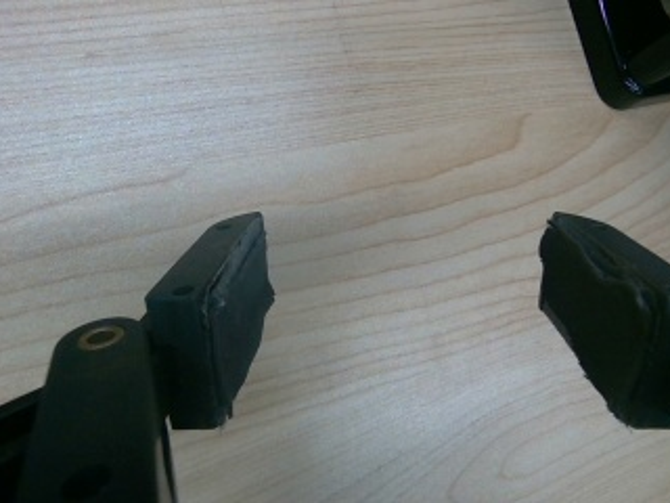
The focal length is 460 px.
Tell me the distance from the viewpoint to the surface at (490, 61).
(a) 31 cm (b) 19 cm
(b)

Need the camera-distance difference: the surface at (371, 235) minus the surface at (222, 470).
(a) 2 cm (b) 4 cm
(a)

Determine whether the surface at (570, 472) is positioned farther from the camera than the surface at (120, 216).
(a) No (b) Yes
(b)

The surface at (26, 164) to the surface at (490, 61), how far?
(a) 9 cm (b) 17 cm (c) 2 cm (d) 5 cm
(b)

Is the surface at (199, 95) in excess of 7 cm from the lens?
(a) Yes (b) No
(a)

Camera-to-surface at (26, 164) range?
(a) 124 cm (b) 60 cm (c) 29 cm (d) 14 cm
(d)

